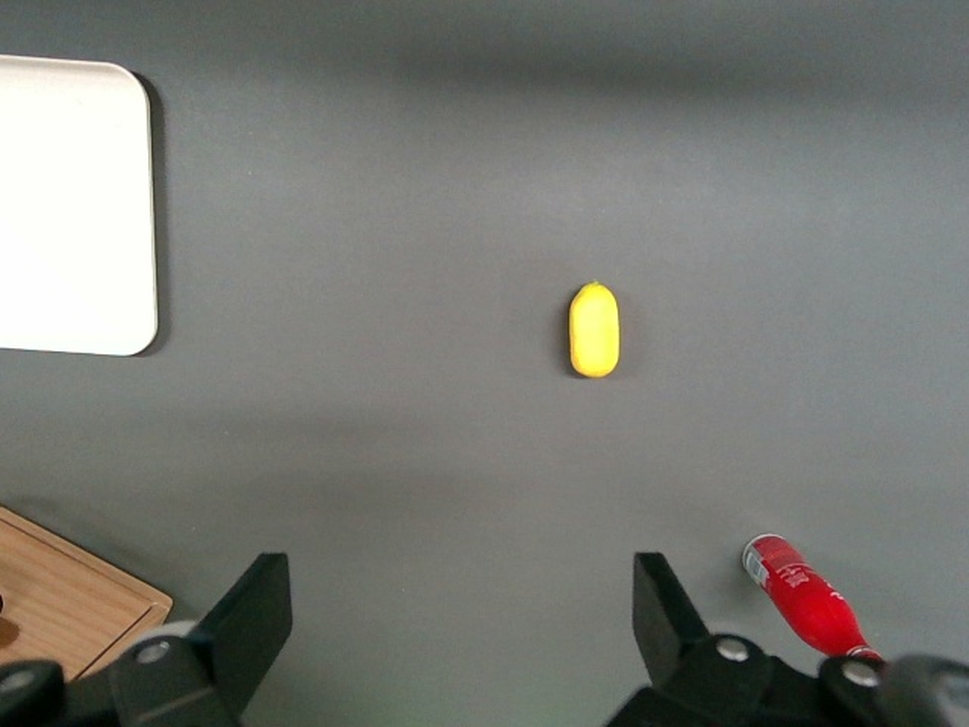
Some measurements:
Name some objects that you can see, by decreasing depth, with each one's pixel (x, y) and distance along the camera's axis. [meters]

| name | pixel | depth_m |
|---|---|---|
| white tray | [77, 273] | 0.558 |
| wooden box | [65, 605] | 0.551 |
| red bottle | [813, 609] | 0.494 |

